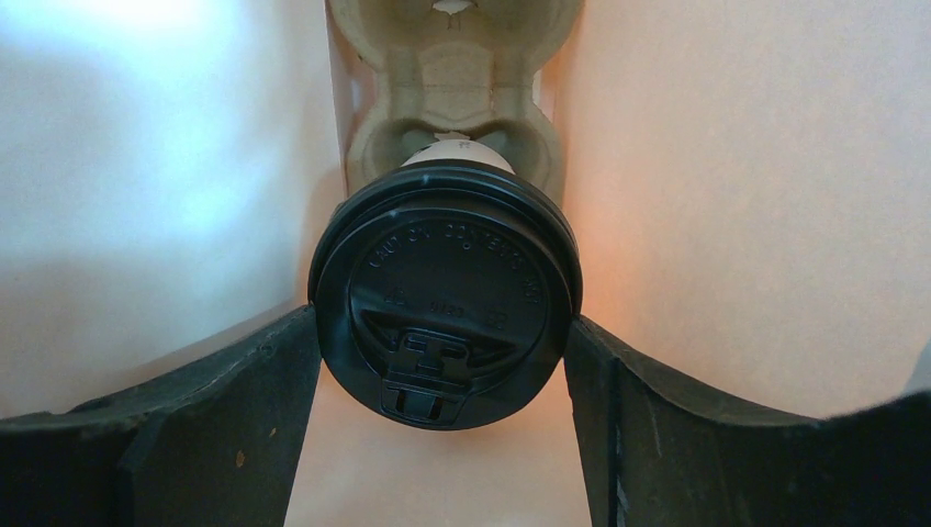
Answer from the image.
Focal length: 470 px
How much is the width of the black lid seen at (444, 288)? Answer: It measures about 7.2 centimeters.
